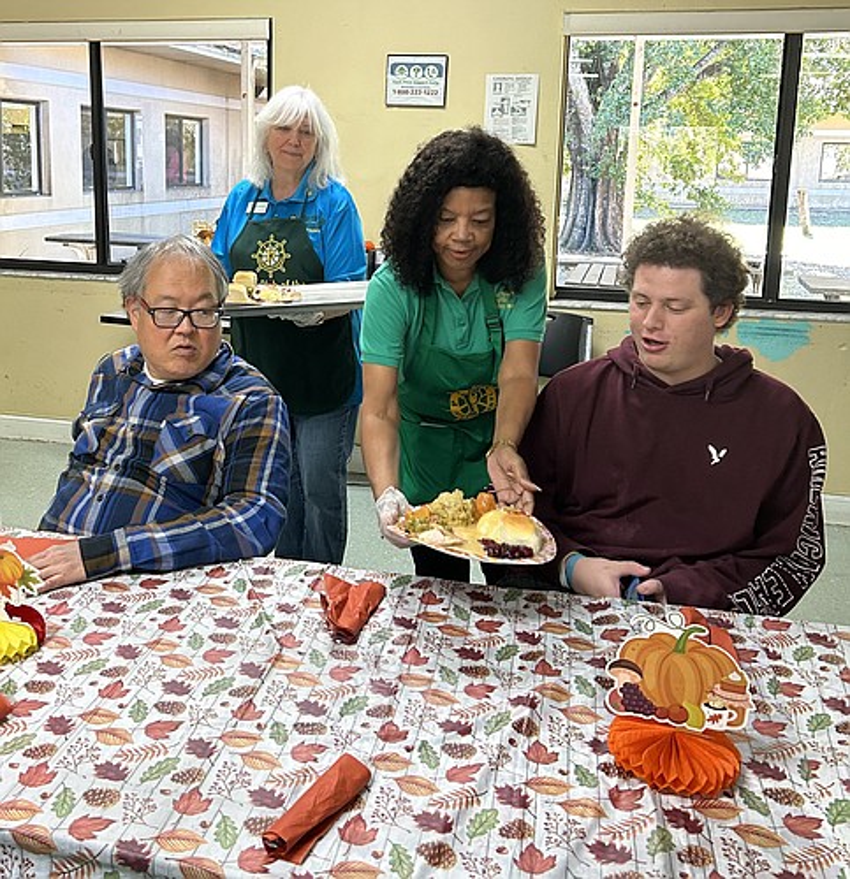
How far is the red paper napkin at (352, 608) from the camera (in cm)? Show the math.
Opposite edges: (346, 580), (347, 644)
True size ≈ 9.2 cm
Size in the image = √((347 - 346)² + (644 - 580)²) = 64 px
Focal length ≈ 1030 px
Distance from the camera = focal length × true size / size in the image = 1030 × 9.2 / 64 = 148.1 cm
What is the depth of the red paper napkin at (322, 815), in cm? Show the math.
Opposite edges: (360, 760), (271, 859)
True size ≈ 13.0 cm
Size in the image = √((360 - 271)² + (859 - 760)²) = 133 px
Distance from the camera = focal length × true size / size in the image = 1030 × 13.0 / 133 = 100.7 cm
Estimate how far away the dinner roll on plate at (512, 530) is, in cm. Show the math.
Opposite edges: (476, 533), (539, 533)
True size ≈ 9.6 cm
Size in the image = 539 - 476 = 63 px
Distance from the camera = focal length × true size / size in the image = 1030 × 9.6 / 63 = 157.0 cm
